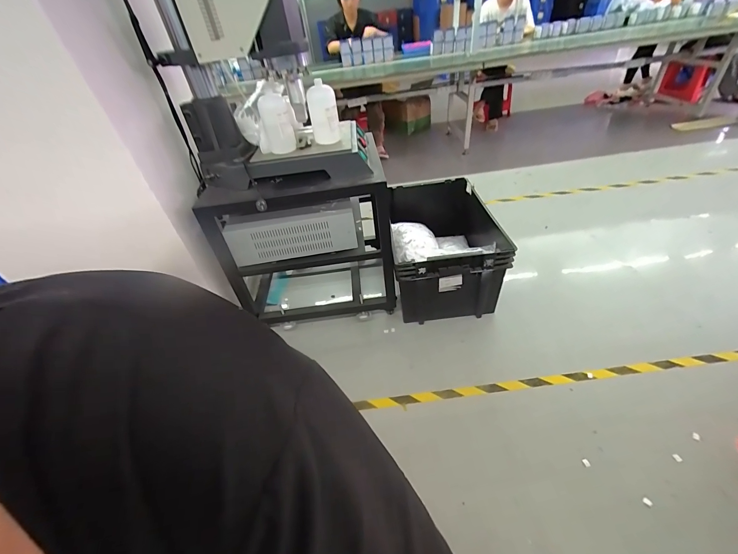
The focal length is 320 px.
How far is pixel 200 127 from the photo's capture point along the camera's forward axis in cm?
112.5

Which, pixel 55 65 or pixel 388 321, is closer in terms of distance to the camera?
pixel 55 65

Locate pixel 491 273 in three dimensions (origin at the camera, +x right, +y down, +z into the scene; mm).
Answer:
(484, -15, 1271)

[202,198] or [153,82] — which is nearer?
[153,82]

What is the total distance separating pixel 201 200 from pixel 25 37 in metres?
0.587

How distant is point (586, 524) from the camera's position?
865 mm

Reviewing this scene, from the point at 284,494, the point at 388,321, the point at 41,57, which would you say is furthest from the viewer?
the point at 388,321

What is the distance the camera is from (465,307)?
4.602 feet

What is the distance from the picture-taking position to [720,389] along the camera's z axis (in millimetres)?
1082

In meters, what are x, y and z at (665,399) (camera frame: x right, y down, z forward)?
(0.993, 0.409, 1.080)

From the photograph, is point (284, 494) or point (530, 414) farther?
point (530, 414)

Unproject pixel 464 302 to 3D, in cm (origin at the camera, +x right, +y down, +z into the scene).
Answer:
(41.1, 10.9, 138.5)

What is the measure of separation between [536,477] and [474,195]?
124.1 cm

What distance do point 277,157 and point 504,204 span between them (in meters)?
1.703

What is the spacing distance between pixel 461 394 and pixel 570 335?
21.74 inches

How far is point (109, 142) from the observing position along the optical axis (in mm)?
880

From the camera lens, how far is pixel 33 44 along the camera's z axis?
0.681 meters

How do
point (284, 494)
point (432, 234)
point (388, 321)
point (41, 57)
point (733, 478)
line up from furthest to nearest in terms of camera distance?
point (432, 234) > point (388, 321) > point (733, 478) > point (41, 57) > point (284, 494)

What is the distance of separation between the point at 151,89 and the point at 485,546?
5.313ft

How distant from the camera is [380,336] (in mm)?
1445

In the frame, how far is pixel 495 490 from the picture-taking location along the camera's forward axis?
0.953m

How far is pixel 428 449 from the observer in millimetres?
1070

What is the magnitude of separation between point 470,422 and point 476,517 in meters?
0.266
